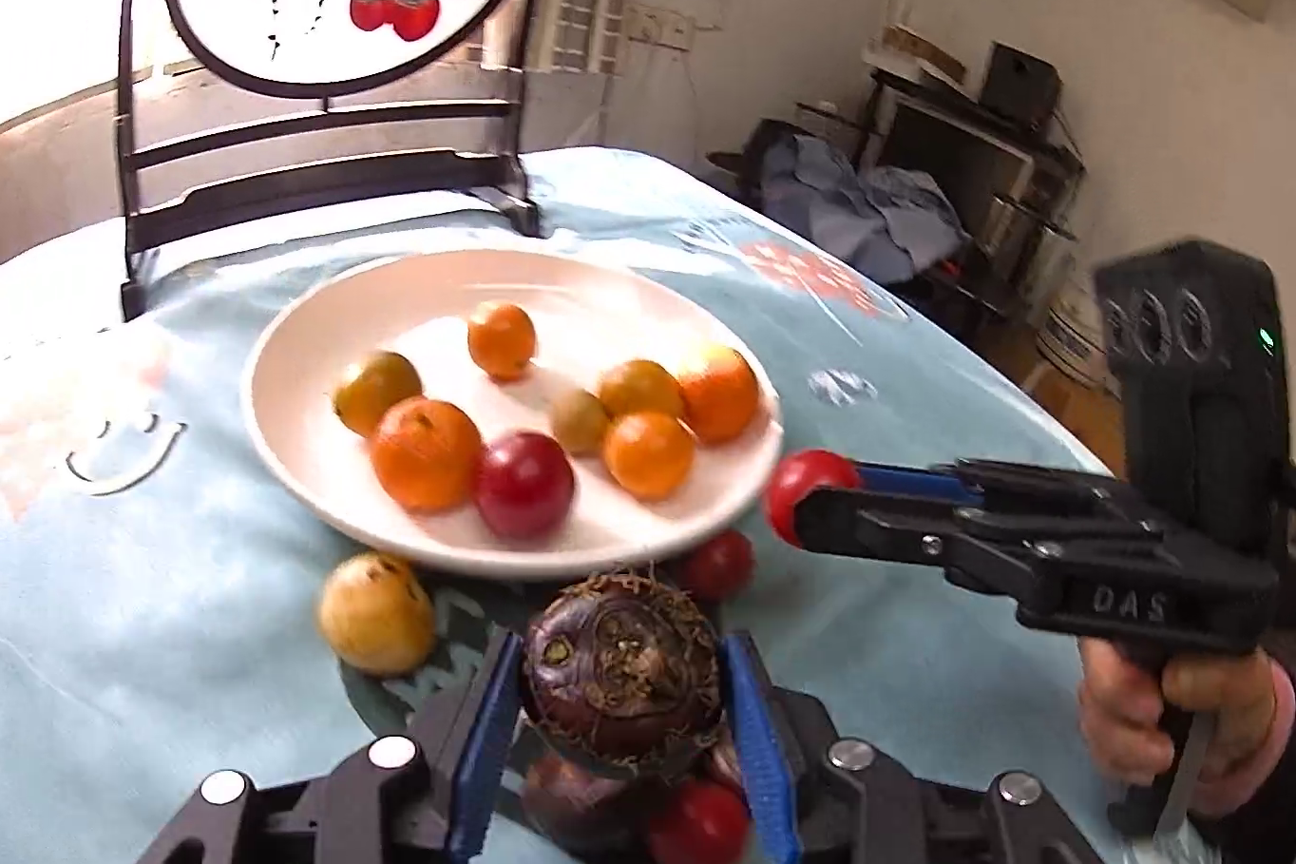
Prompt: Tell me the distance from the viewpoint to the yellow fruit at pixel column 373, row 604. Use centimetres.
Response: 16.5 centimetres

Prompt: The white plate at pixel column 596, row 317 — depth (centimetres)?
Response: 35.5 centimetres

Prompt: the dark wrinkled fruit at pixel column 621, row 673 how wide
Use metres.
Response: 0.037 metres

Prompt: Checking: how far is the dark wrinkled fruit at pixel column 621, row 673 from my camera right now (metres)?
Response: 0.104 metres

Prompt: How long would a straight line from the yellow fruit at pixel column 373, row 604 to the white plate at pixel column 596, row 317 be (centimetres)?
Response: 24.6 centimetres

